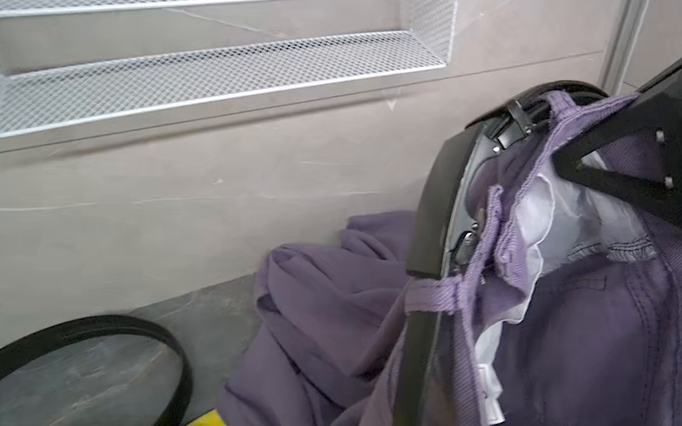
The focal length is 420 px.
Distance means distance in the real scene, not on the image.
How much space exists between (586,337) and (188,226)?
519 millimetres

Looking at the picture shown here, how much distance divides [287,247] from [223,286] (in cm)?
10.3

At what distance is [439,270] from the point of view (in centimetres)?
15.2

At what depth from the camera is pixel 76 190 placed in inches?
21.55

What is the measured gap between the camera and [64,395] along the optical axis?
0.53 m

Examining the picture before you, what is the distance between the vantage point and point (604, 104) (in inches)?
6.92

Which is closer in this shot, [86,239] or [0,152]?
[0,152]

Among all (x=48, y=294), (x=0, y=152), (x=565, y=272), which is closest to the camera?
(x=565, y=272)

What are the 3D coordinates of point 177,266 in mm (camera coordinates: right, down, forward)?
(-221, 72, 635)

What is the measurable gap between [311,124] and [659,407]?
497 millimetres

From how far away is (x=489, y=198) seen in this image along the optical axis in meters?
0.16

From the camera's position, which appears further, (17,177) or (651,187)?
(17,177)

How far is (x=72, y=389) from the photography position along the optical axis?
1.768 ft

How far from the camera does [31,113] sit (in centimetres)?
41.3

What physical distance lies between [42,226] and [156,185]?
12.6 centimetres

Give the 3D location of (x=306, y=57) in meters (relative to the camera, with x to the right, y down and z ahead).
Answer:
(-0.033, -0.163, 0.491)

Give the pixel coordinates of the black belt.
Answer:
[408,420]

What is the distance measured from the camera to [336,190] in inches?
25.79
